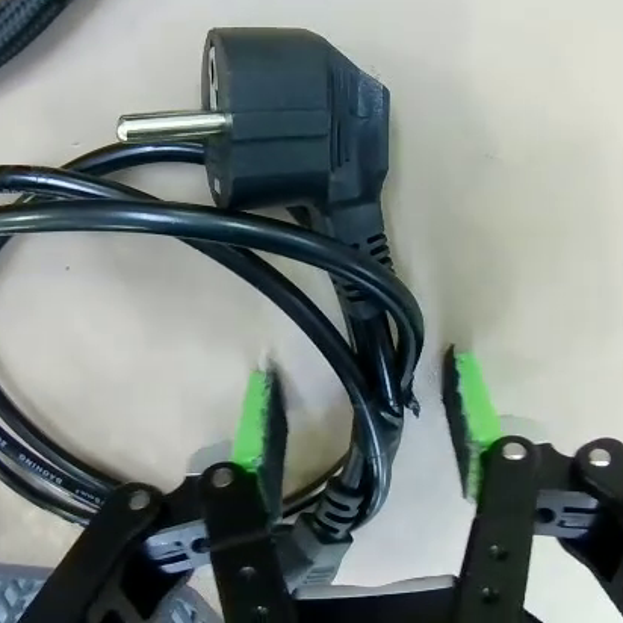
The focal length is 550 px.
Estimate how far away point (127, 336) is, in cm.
15.7
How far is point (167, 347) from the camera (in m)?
0.16
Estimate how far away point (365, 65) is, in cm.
11.9
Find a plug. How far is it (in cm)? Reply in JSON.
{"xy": [291, 124], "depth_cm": 9.6}
